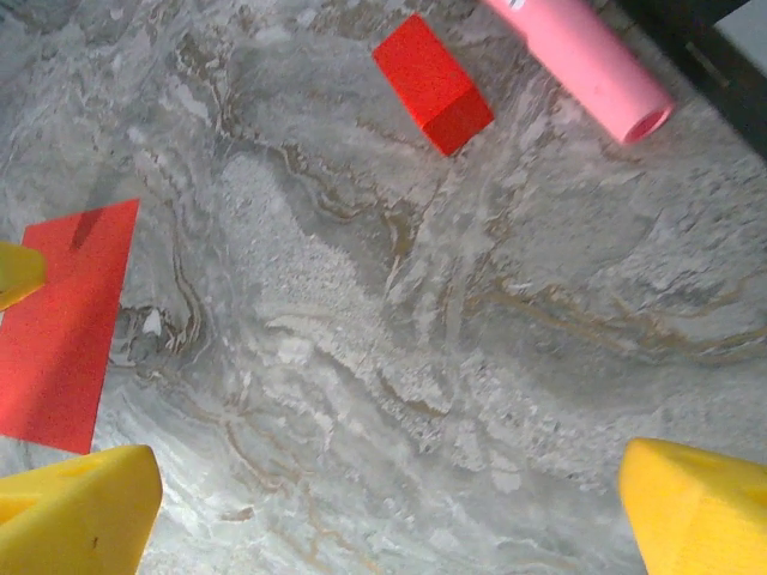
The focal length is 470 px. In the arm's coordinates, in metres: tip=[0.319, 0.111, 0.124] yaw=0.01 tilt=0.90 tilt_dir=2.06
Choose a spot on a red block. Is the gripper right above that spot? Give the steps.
Red block: at (438, 92)
Spot straight below the gripper: (530, 452)
Offset right in the image ≈ -0.013 m
Offset up in the image ≈ 0.152 m
Image right, in the arm's axes = (cos(yaw), sin(yaw)) = (cos(0.01), sin(0.01)) = (1.000, 0.010)
Image up, in the arm's axes = (-sin(yaw), cos(yaw)) = (-0.010, 1.000)
Move = offset right * image right + offset up * image up = -0.013 * (1.000, 0.010) + 0.152 * (-0.010, 1.000) = (-0.015, 0.152) m
Target = tip + move = (0.319, 0.111) + (-0.015, 0.152) = (0.304, 0.263) m
Length of the move = sqrt((-0.015)^2 + 0.152^2) = 0.153 m
Lined up (within 0.02 m)? 0.153 >= 0.02, so no
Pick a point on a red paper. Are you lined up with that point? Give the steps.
Red paper: at (56, 332)
Spot straight below the gripper: (530, 452)
Offset right in the image ≈ -0.383 m
Offset up in the image ≈ 0.100 m
Image right, in the arm's axes = (cos(yaw), sin(yaw)) = (cos(0.01), sin(0.01)) = (1.000, 0.010)
Image up, in the arm's axes = (-sin(yaw), cos(yaw)) = (-0.010, 1.000)
Move = offset right * image right + offset up * image up = -0.383 * (1.000, 0.010) + 0.100 * (-0.010, 1.000) = (-0.384, 0.096) m
Target = tip + move = (0.319, 0.111) + (-0.384, 0.096) = (-0.065, 0.207) m
Length of the move = sqrt((-0.384)^2 + 0.096^2) = 0.396 m
Lined up (within 0.02 m)? 0.396 >= 0.02, so no
